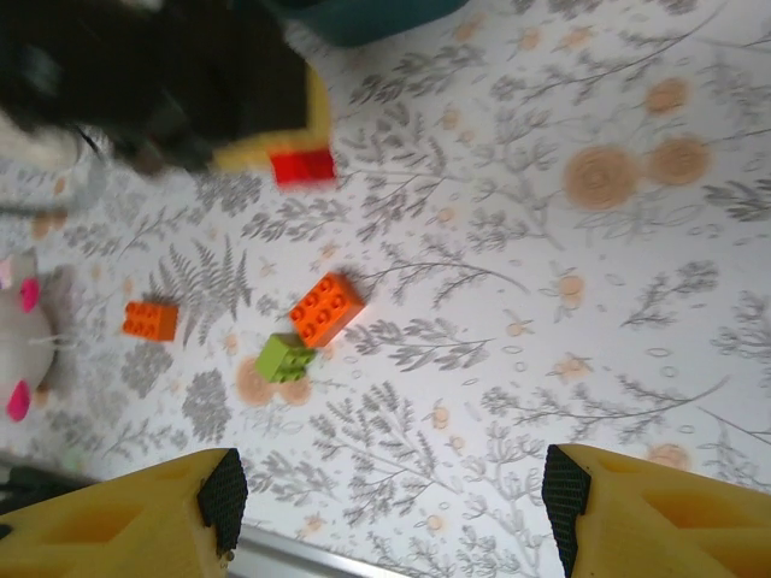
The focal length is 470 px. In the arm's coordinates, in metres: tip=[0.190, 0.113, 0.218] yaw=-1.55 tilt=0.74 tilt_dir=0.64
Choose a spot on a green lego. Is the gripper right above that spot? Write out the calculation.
Green lego: pixel (284, 357)
Going straight down, the gripper lands at: (557, 389)
Offset right in the image: about -0.178 m
Offset up in the image: about 0.023 m
Image right, in the arm's axes = (cos(yaw), sin(yaw)) = (cos(-1.55), sin(-1.55)) = (0.021, -1.000)
Image up, in the arm's axes = (-sin(yaw), cos(yaw)) = (1.000, 0.021)
Move = offset right * image right + offset up * image up = -0.178 * (0.021, -1.000) + 0.023 * (1.000, 0.021) = (0.019, 0.178) m
New position = tip + move = (0.190, 0.113) + (0.019, 0.178) = (0.209, 0.291) m
Length of the move = sqrt(0.019^2 + 0.178^2) = 0.179 m
Lined up (within 0.02 m)? 0.179 >= 0.02, so no
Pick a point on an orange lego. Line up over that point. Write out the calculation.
Orange lego: pixel (325, 307)
Going straight down, the gripper lands at: (557, 389)
Offset right in the image: about -0.150 m
Offset up in the image: about 0.057 m
Image right, in the arm's axes = (cos(yaw), sin(yaw)) = (cos(-1.55), sin(-1.55)) = (0.021, -1.000)
Image up, in the arm's axes = (-sin(yaw), cos(yaw)) = (1.000, 0.021)
Move = offset right * image right + offset up * image up = -0.150 * (0.021, -1.000) + 0.057 * (1.000, 0.021) = (0.054, 0.151) m
New position = tip + move = (0.190, 0.113) + (0.054, 0.151) = (0.244, 0.264) m
Length of the move = sqrt(0.054^2 + 0.151^2) = 0.160 m
Already lined up (within 0.02 m)? 0.160 >= 0.02, so no
